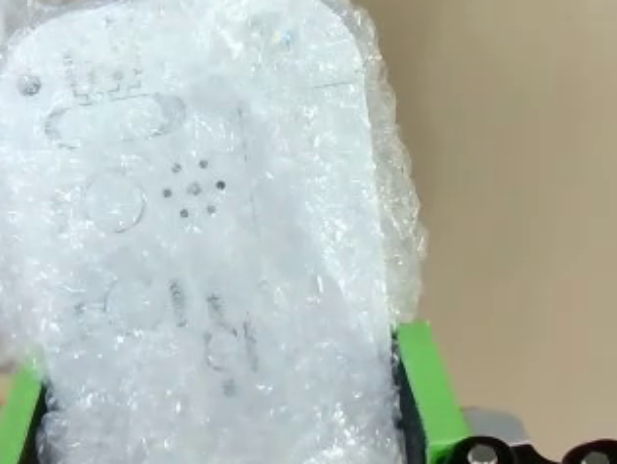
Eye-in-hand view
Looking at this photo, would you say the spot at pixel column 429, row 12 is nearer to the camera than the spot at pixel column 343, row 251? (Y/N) N
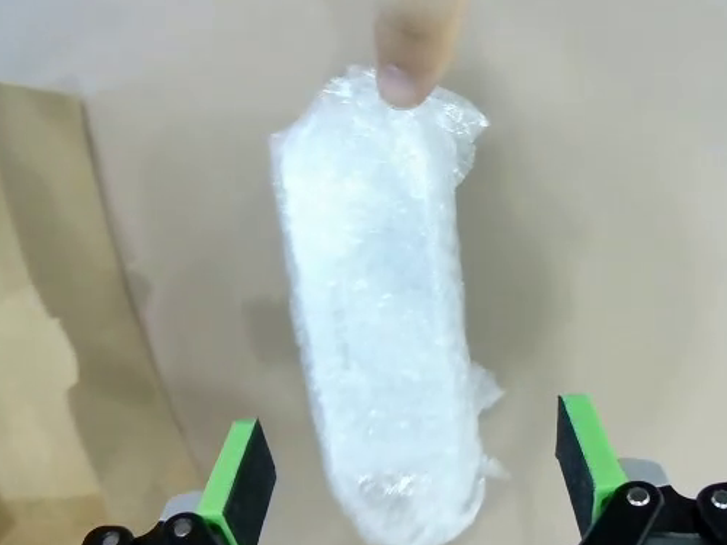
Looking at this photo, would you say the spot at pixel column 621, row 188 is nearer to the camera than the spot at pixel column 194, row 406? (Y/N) Y
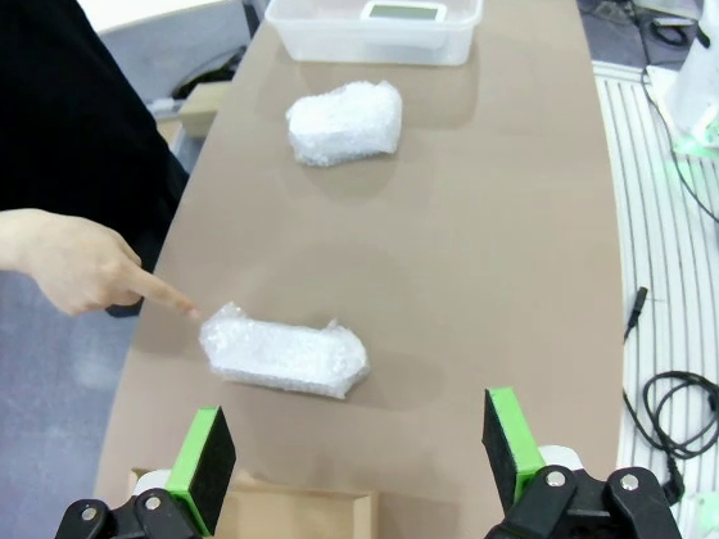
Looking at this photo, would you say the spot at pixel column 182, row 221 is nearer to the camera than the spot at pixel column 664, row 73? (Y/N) Y
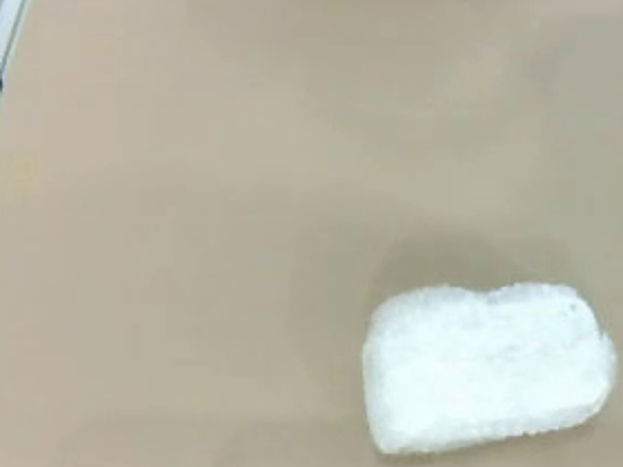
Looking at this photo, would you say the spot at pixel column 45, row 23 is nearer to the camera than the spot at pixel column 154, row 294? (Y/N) N
